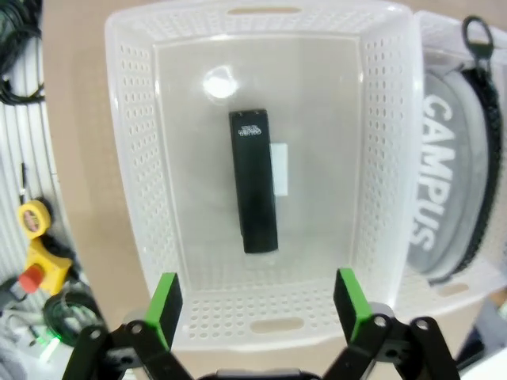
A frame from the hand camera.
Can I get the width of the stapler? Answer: 3 centimetres
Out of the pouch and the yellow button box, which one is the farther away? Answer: the yellow button box
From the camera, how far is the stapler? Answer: 22 centimetres
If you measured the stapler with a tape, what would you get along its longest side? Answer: 11 centimetres
